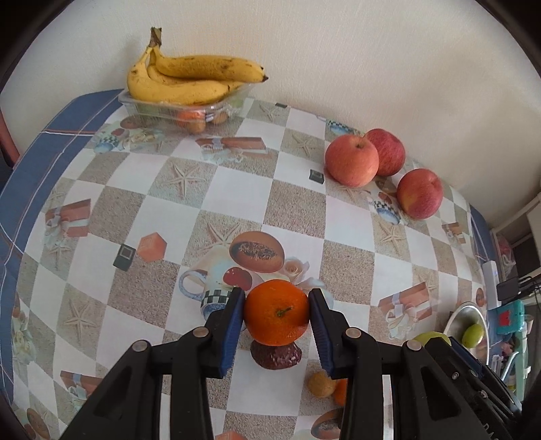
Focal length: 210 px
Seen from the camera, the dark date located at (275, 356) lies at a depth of 13.6 cm.
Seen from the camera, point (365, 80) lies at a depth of 24.5 cm.
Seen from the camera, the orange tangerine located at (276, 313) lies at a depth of 10.3 cm.
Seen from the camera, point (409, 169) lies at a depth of 32.4 cm.
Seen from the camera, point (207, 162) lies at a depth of 22.6 cm.
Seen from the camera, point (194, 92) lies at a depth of 19.7 cm.
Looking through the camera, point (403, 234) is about 24.9 cm away.
